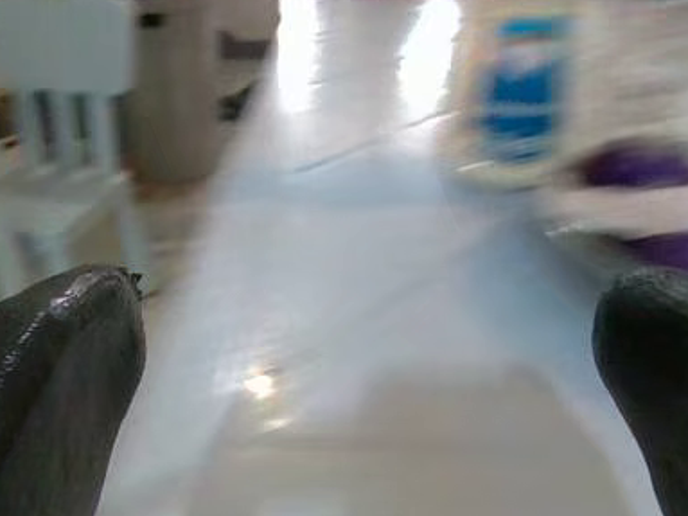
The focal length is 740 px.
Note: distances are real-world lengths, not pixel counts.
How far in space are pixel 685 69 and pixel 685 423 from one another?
0.30 metres

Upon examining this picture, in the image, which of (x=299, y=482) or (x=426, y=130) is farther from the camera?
(x=426, y=130)

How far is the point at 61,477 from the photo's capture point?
7.3 centimetres

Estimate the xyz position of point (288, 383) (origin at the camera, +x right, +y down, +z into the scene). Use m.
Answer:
(-0.018, 0.041, 0.238)

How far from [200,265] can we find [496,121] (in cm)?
15.3

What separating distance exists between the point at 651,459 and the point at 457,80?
0.906 feet

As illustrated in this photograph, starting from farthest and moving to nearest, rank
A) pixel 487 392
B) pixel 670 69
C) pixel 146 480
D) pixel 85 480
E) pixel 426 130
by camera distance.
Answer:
1. pixel 426 130
2. pixel 670 69
3. pixel 487 392
4. pixel 146 480
5. pixel 85 480

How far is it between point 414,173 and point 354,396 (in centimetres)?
18.0

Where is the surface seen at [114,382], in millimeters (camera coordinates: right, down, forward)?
(-29, 16, 91)

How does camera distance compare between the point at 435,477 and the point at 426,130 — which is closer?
the point at 435,477

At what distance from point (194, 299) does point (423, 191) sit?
0.14 m

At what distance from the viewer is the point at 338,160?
1.325 feet

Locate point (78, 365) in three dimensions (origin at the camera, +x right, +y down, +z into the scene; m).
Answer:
(-0.028, 0.012, 0.077)

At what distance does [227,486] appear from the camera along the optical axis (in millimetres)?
200

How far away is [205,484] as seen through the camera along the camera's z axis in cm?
20.1

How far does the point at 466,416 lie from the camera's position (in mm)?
226

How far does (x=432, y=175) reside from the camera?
0.39 metres

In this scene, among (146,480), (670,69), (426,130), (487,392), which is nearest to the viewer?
(146,480)

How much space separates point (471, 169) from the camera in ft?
1.17

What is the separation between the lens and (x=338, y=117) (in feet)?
1.54

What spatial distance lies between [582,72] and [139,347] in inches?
12.17

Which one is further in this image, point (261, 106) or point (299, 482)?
point (261, 106)

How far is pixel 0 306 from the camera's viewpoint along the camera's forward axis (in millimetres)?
77
